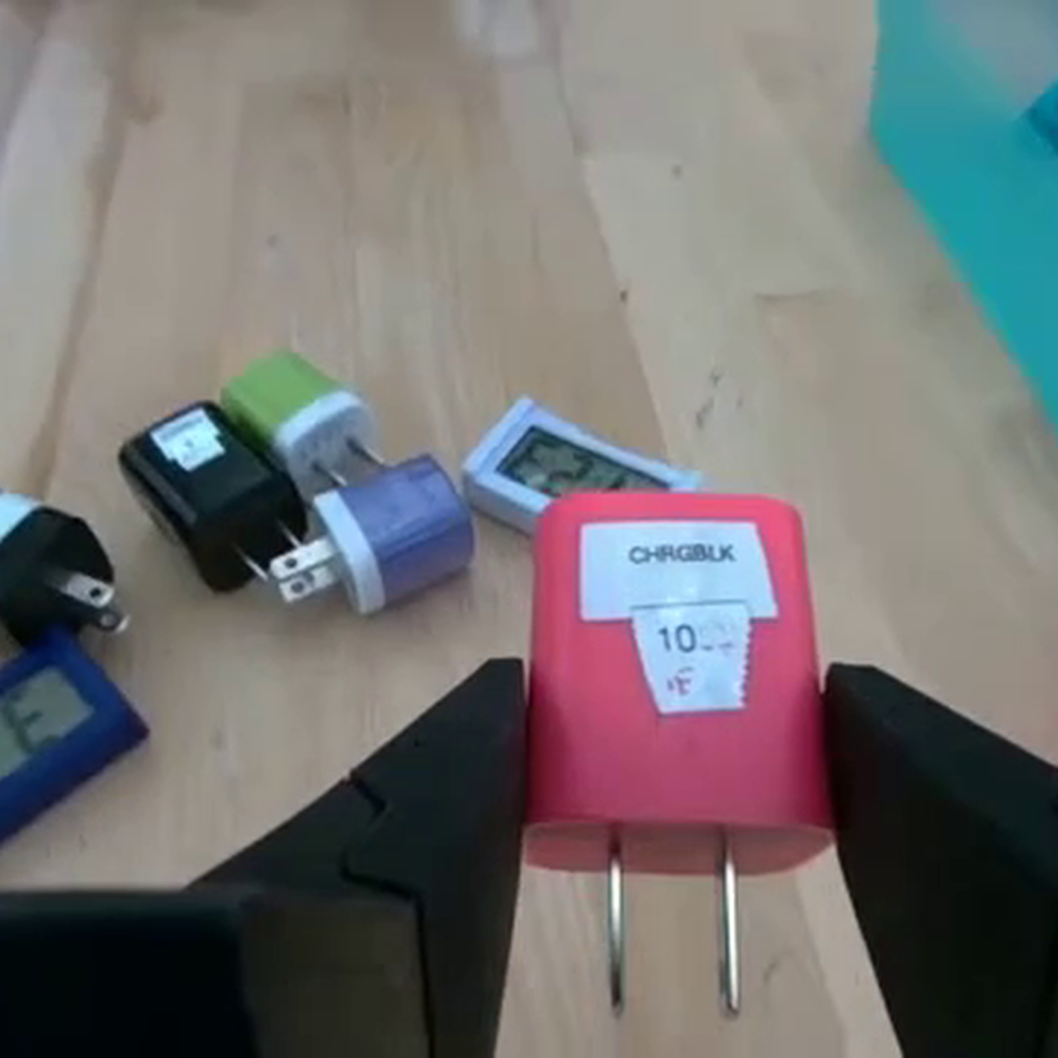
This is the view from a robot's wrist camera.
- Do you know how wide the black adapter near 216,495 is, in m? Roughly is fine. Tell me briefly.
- The black adapter near 216,495 is roughly 0.03 m across.
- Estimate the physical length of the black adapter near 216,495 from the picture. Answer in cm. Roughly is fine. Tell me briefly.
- Taking its longest dimension, the black adapter near 216,495 measures about 5 cm.
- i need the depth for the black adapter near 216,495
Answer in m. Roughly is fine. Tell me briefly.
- From where the picture was taken, the black adapter near 216,495 is about 0.24 m away.
